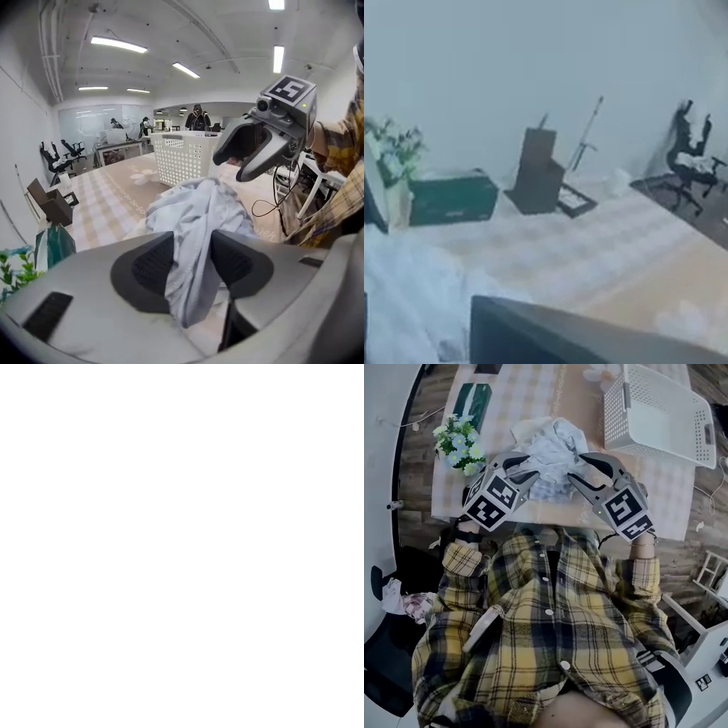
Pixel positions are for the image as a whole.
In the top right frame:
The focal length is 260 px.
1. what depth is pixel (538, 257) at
Approximately 44.8 cm
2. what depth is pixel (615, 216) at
Approximately 67.9 cm
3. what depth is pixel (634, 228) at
Approximately 66.4 cm
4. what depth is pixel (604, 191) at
Approximately 78.3 cm
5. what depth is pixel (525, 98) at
Approximately 158.3 cm
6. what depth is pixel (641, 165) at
Approximately 316.3 cm
